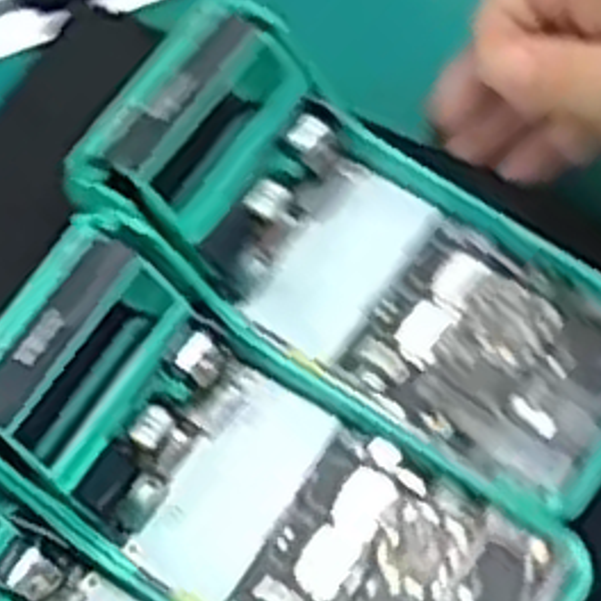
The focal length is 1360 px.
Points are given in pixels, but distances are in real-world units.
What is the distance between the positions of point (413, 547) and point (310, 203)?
0.11m

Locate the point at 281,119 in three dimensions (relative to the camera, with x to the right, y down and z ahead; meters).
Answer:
(-0.006, -0.054, 0.404)

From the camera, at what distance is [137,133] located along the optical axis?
1.231ft

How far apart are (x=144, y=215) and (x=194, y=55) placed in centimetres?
4.8

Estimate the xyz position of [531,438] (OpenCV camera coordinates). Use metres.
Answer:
(0.066, 0.040, 0.395)

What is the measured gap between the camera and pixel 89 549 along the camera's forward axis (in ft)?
1.20

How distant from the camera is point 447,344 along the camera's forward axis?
1.336ft

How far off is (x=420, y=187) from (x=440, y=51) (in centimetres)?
11.7

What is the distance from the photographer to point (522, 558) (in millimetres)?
380

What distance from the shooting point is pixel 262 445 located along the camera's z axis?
398mm

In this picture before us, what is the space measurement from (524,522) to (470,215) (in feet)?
0.32

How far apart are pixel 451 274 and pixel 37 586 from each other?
6.07 inches

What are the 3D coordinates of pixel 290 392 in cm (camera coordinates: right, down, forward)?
(-0.3, 2.7, 40.3)

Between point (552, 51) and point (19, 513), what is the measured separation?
0.659 ft

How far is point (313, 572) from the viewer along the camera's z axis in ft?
1.24

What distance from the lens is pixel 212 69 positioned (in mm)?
385

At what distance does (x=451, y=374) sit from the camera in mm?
404

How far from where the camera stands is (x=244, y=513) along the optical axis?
15.32 inches
